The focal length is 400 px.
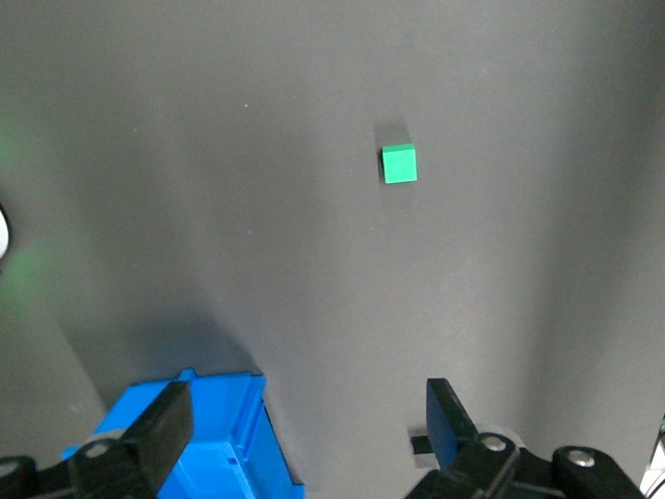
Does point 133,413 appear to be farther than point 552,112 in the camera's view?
Yes

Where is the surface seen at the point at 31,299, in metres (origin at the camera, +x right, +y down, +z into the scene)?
(-0.475, 0.072, 0.623)

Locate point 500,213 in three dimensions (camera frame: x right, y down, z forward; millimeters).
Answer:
(202, -49, 492)

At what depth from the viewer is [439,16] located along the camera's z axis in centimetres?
40.6

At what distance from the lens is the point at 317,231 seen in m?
0.526

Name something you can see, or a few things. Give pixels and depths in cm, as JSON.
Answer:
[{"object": "green cube", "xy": [399, 162], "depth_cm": 44.5}, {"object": "blue bin", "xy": [224, 442], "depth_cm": 50.2}]

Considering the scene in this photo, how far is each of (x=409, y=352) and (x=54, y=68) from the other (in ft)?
1.916

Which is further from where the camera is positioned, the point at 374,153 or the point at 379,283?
the point at 379,283

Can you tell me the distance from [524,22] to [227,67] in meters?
0.315

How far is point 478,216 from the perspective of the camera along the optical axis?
0.496 metres

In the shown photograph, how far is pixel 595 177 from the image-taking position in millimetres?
461

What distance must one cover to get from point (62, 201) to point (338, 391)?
48.6 centimetres

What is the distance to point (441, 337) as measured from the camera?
58.1 cm

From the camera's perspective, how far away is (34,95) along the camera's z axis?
0.481 meters

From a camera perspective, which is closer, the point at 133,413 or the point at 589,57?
the point at 589,57

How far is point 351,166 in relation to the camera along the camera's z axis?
48.4 centimetres

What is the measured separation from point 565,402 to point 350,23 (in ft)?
2.000

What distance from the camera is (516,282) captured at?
0.530 metres
